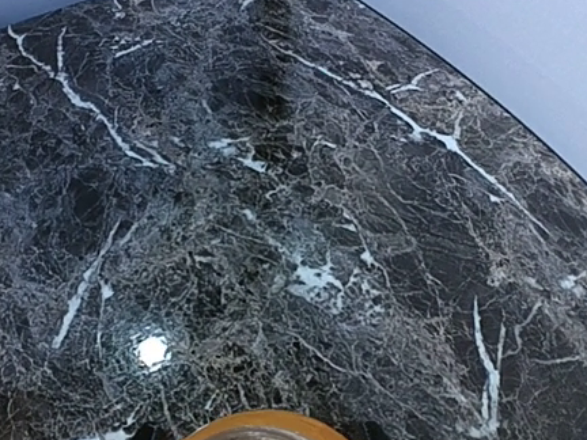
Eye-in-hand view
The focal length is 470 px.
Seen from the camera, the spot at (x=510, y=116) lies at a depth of 36.8 cm.
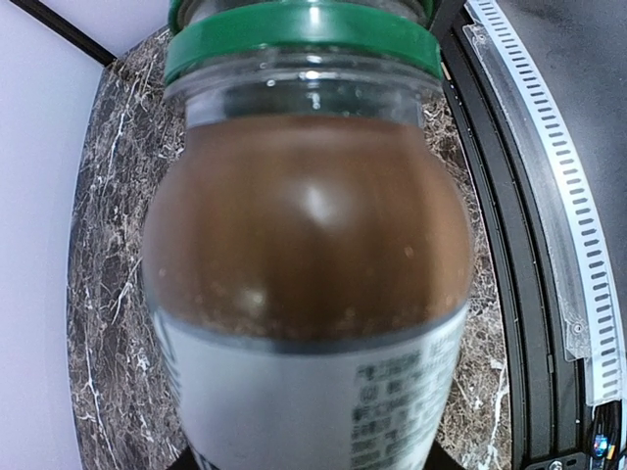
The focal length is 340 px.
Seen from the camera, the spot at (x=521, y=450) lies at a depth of 23.0 cm.
